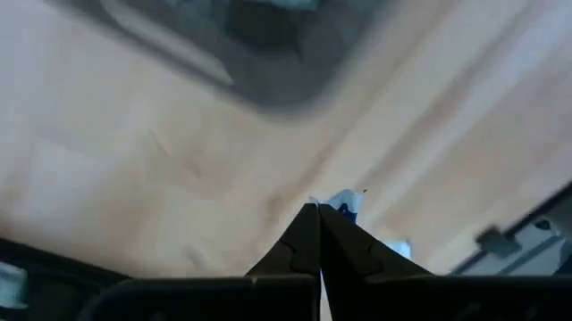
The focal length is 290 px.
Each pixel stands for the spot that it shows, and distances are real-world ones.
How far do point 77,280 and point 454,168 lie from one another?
1.164ft

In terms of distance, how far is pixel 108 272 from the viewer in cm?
28.0

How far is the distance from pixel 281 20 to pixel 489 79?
0.162 meters

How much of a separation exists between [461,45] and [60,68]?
271 millimetres

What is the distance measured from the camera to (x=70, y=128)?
207 millimetres

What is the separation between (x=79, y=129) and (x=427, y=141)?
0.270m

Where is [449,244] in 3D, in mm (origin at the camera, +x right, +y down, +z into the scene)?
(175, 89, 313)

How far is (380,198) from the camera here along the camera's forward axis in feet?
0.881

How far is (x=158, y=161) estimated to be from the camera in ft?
0.747

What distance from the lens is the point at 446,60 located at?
206 mm

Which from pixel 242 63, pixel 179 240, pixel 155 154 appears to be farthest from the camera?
pixel 179 240

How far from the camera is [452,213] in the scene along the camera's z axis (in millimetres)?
288

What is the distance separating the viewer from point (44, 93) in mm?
193

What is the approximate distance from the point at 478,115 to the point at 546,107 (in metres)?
0.058

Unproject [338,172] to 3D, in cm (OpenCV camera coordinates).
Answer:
(4.3, 0.8, 24.9)

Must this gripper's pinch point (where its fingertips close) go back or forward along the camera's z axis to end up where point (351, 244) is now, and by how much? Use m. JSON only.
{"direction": "back", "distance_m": 0.038}

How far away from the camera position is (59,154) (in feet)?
0.712

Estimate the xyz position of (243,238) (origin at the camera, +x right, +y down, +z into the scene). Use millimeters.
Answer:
(-43, 73, 280)

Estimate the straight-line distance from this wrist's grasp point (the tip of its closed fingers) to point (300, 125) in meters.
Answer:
0.123

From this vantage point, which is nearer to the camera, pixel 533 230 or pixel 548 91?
pixel 548 91

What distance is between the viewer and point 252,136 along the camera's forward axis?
22.4 centimetres

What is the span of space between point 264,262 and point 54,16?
0.665 ft

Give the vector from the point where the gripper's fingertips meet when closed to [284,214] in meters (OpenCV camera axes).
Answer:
(-0.014, 0.028, 0.159)

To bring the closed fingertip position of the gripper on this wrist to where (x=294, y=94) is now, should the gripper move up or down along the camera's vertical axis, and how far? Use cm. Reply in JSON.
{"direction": "up", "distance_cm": 6.9}

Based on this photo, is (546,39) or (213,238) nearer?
(546,39)

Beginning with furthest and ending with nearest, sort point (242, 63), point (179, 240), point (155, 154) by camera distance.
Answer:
point (179, 240), point (155, 154), point (242, 63)

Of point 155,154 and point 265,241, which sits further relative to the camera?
point 265,241
